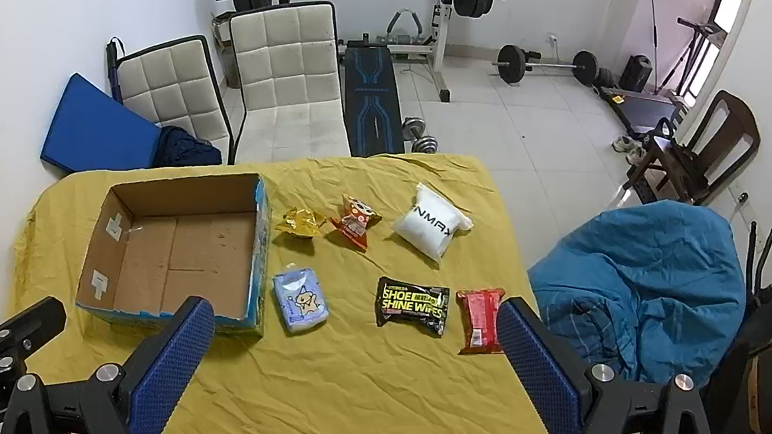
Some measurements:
Splitting the image with a vertical line between the blue tissue pack at <301, 301> and the red pack at <478, 304>, is the red pack at <478, 304> in the left or right part?
a: left
b: right
b
Tap the white pouch on its side farthest from the blue tissue pack at <301, 301>. Does it scoot left or right as the camera sees it?
a: left
b: right
a
Would turning the camera right swing it toward or away from the cardboard box at <166, 241>?
a: away from
b: toward
a
